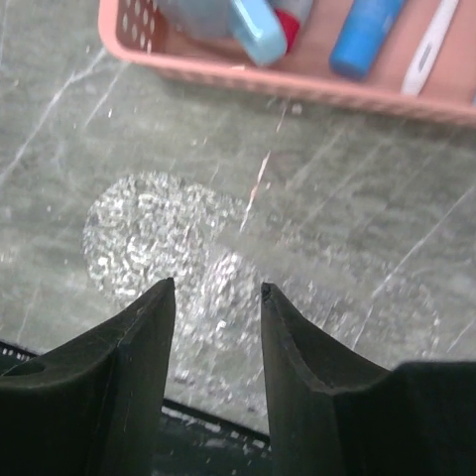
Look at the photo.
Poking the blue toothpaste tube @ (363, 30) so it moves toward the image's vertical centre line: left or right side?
right

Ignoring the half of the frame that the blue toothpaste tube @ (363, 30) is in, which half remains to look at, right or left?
left

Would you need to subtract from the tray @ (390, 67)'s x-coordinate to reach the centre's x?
yes

